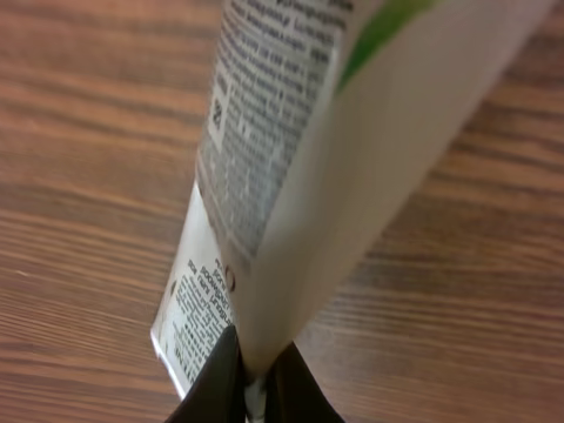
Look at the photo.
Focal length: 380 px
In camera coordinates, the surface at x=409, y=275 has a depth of 13.7 cm.
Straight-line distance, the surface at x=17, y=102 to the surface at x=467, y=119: 14.3 cm.
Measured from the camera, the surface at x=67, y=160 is 13.1 cm away.
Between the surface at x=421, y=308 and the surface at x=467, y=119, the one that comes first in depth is the surface at x=467, y=119.
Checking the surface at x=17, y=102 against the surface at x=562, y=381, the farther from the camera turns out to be the surface at x=562, y=381.
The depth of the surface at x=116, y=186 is 13.4 cm.
